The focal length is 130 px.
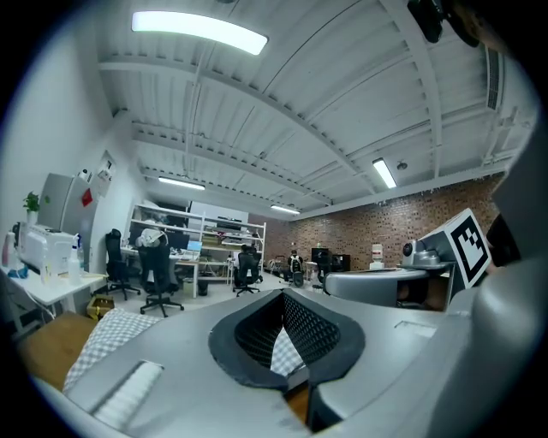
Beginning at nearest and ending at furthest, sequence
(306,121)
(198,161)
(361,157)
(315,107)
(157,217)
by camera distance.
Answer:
(315,107)
(306,121)
(361,157)
(198,161)
(157,217)

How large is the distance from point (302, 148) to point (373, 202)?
2.50 meters

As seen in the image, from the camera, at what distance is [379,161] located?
1560mm

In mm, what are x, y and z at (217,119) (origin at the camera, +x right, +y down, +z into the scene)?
(-887, -1532, 1521)

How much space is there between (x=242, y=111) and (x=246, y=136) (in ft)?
1.54

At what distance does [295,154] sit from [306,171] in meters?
0.61

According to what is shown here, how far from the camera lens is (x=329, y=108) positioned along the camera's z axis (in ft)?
4.18

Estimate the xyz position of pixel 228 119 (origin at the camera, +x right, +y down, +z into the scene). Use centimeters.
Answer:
(-71.2, -151.3, 153.8)

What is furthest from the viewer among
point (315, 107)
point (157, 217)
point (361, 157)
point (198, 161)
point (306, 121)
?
point (157, 217)

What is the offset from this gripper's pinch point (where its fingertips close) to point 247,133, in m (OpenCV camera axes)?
(-0.487, -1.483, 1.715)

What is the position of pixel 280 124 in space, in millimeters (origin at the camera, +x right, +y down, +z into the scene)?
(55, -1439, 1635)

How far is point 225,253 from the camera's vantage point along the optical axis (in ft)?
12.14

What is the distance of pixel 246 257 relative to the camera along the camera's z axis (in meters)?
2.76

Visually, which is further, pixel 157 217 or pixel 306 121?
pixel 157 217

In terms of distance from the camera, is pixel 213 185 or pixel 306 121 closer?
pixel 306 121

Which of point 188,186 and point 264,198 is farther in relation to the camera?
point 264,198

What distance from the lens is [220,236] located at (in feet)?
11.25

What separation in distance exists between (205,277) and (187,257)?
3.397 ft

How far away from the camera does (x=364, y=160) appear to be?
2.13 m

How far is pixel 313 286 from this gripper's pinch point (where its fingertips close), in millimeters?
3023

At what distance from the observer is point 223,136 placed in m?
1.86

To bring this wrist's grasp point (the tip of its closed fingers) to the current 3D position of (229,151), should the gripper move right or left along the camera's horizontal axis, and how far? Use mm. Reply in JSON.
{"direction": "left", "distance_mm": 938}

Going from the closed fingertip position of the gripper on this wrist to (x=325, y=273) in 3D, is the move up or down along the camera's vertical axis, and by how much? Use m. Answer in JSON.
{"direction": "down", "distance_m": 1.176}

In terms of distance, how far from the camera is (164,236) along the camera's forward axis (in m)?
1.42

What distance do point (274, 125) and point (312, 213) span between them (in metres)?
3.60

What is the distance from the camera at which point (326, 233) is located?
4.19m

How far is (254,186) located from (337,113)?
9.012 ft
